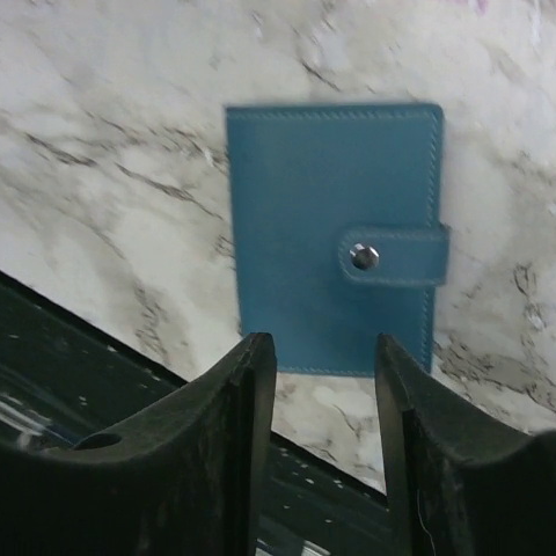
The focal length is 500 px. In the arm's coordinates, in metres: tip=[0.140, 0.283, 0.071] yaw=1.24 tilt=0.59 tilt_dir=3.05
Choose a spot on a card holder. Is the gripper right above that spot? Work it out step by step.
Card holder: at (339, 234)
Spot straight below the gripper: (349, 289)
Offset right in the image ≈ -0.003 m
Offset up in the image ≈ 0.022 m
Image right, in the arm's axes = (cos(yaw), sin(yaw)) = (cos(1.24), sin(1.24)) = (0.325, 0.946)
Image up, in the arm's axes = (-sin(yaw), cos(yaw)) = (-0.946, 0.325)
Move = offset right × image right + offset up × image up = -0.003 × (0.325, 0.946) + 0.022 × (-0.946, 0.325) = (-0.022, 0.004) m
New position = tip + move = (0.140, 0.283) + (-0.022, 0.004) = (0.118, 0.287) m
Length of the move = √((-0.022)² + 0.004²) = 0.022 m
Lined up (within 0.02 m)? 0.022 ≥ 0.02, so no
